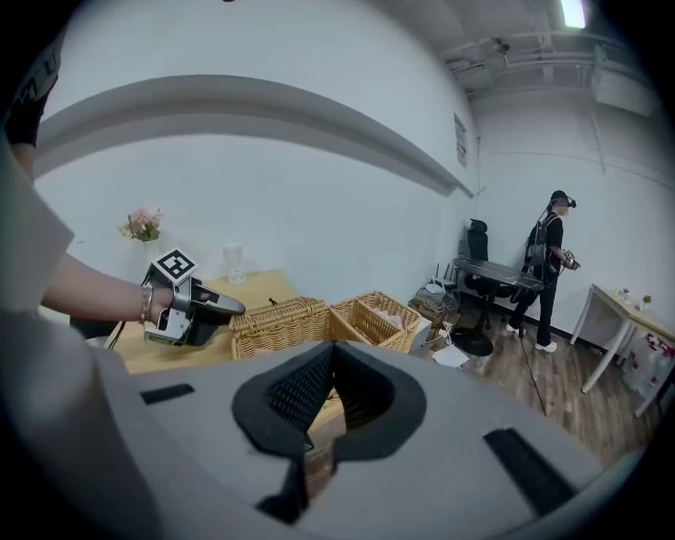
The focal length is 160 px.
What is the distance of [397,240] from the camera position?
1130 millimetres

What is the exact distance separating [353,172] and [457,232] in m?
1.64

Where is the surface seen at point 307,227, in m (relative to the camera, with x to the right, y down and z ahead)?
(-0.146, -0.182, 0.728)

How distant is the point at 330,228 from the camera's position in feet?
2.62

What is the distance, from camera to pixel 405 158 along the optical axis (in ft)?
3.17

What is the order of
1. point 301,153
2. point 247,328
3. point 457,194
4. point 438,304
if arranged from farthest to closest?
point 457,194 → point 438,304 → point 301,153 → point 247,328

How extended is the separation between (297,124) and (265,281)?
69.8 centimetres

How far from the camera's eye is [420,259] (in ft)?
4.60

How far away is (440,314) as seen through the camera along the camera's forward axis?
124.5 centimetres

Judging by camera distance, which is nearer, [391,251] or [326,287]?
[326,287]

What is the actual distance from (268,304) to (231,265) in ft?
0.73

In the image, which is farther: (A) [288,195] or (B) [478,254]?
(B) [478,254]

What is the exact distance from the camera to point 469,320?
1.48m

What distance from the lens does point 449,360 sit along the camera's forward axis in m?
1.03

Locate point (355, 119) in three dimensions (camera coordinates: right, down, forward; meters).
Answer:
(0.083, -0.690, 0.589)

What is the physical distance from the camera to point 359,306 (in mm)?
321

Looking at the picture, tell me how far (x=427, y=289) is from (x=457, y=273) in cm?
51.4

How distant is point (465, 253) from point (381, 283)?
160.7cm

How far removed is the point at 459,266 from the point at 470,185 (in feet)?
4.15

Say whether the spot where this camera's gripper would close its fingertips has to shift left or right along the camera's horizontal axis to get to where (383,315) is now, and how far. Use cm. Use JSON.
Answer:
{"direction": "right", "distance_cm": 9.0}

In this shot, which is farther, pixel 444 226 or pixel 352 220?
pixel 444 226

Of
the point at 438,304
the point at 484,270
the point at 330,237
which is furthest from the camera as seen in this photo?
the point at 438,304

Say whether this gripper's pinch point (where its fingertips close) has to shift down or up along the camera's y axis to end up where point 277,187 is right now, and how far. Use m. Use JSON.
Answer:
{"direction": "up", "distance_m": 0.385}

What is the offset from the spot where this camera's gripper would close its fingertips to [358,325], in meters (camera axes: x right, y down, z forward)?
(0.049, 0.075, 0.222)

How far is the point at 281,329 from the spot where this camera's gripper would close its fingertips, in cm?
19.1

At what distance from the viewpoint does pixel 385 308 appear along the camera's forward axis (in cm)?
33.2

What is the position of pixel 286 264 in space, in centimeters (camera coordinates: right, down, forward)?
(-24.2, -0.8, 71.7)
